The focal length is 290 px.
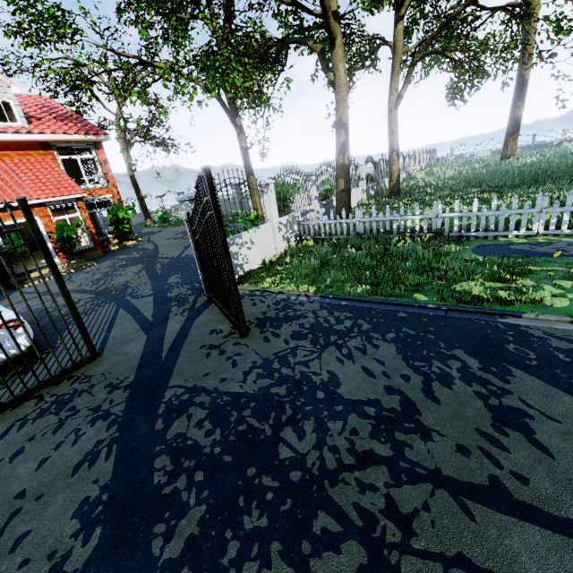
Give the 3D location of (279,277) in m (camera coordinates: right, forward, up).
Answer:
(-0.19, 8.23, 0.27)

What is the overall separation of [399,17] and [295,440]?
17.7 metres

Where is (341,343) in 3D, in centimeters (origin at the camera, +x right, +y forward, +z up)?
(90, 470, -93)

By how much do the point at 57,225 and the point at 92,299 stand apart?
6.78 metres

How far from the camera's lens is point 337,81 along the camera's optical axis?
435 inches

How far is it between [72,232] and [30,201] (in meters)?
2.07

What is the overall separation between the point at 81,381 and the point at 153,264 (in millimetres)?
7967

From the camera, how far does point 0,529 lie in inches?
107

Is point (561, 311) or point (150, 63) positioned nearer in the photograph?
point (561, 311)

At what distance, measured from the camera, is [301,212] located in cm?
1143

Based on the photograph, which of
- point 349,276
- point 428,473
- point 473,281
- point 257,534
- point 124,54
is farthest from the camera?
point 124,54

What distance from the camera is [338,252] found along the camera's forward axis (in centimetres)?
894

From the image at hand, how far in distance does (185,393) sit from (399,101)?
16268 millimetres

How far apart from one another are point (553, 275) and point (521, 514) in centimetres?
526

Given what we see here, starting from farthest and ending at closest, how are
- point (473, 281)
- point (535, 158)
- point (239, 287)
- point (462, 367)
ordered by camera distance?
point (535, 158)
point (239, 287)
point (473, 281)
point (462, 367)

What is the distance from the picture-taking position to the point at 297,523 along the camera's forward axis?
2.39 m

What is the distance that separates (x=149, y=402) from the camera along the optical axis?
13.3 feet

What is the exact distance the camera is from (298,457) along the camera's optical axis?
2936mm

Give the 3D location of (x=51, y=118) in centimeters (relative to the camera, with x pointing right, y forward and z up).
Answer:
(-1319, 1608, 942)

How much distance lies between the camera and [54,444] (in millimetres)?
3607

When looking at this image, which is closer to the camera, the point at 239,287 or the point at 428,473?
the point at 428,473

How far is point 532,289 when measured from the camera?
529 cm

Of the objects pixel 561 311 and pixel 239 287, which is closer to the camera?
pixel 561 311
